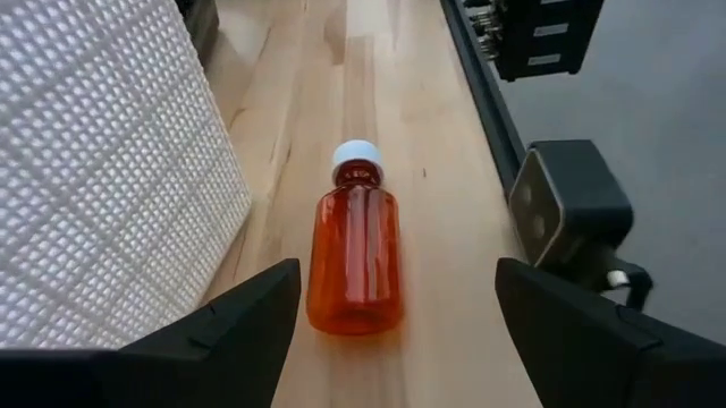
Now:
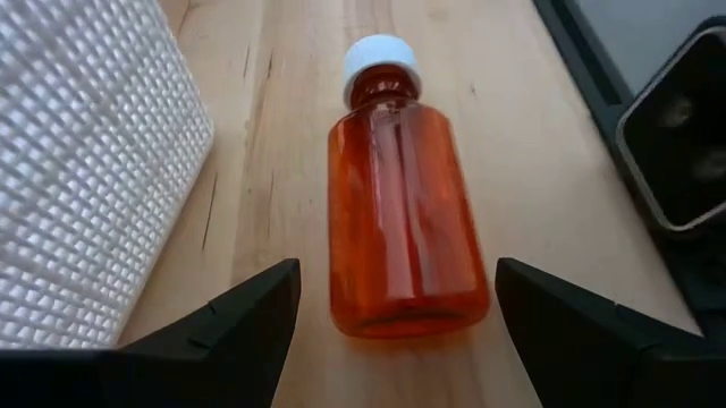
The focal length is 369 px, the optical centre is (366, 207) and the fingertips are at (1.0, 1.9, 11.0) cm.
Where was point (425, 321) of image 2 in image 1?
[367, 321]
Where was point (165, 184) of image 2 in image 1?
[219, 236]
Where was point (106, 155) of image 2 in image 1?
[190, 219]
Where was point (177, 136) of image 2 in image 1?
[229, 206]
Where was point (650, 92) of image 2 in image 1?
[517, 181]
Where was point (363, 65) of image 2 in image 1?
[345, 159]
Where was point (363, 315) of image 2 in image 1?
[327, 312]
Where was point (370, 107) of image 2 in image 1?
[346, 187]
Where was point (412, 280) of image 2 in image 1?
[363, 293]
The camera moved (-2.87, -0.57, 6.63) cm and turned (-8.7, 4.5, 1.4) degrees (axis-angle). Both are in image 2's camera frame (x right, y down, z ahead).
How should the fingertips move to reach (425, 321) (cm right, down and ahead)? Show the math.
Same point in image 1: (367, 321)
Lens distortion: small
Without the rotation = (367, 321) rotated by (8.7, -4.5, -1.4) degrees = (340, 262)
Shift in x = 340 - 425 = -85 px
Pixels from centre = 340 - 366 = -26 px
Depth = (focal length * move right - pixels from centre * move ahead) / shift = (369 * (-2.87) - (-26) * 6.63) / (-85) = (-1059.03 - (-172.38)) / (-85) = -886.65 / (-85) = 10.4 cm
Right of the camera = (x - centre x) * depth / focal length = (425 - 366) * 10.4 / 369 = 1.7 cm
Down from the camera = (y - centre y) * depth / focal length = (321 - 207) * 10.4 / 369 = 3.2 cm
From the fingertips = (right, down, depth) - fingertips = (1.7, 3.2, 10.4) - (1.0, 1.9, 11.0) = (0.7, 1.3, -0.6) cm
Between the fingers? maybe
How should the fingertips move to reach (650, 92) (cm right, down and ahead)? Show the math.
Same point in image 1: (517, 181)
Lens distortion: small
Without the rotation = (517, 181) rotated by (8.7, -4.5, -1.4) degrees = (486, 122)
Shift in x = 486 - 650 = -164 px
Pixels from centre = 486 - 366 = 120 px
Depth = (focal length * move right - pixels from centre * move ahead) / shift = (369 * (-2.87) - 120 * 6.63) / (-164) = (-1059.03 - 795.6) / (-164) = -1854.63 / (-164) = 11.3 cm
Right of the camera = (x - centre x) * depth / focal length = (650 - 366) * 11.3 / 369 = 8.7 cm
Down from the camera = (y - centre y) * depth / focal length = (92 - 207) * 11.3 / 369 = -3.5 cm
From the fingertips = (right, down, depth) - fingertips = (8.7, -3.5, 11.3) - (1.0, 1.9, 11.0) = (7.7, -5.4, 0.3) cm
Between the fingers? no
